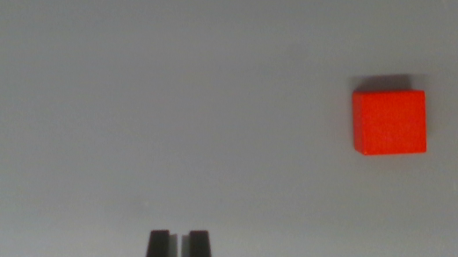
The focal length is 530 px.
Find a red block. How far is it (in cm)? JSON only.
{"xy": [389, 118], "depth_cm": 37.5}
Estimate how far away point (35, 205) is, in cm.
40.2
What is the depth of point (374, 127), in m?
0.38
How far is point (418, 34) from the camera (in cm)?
39.4
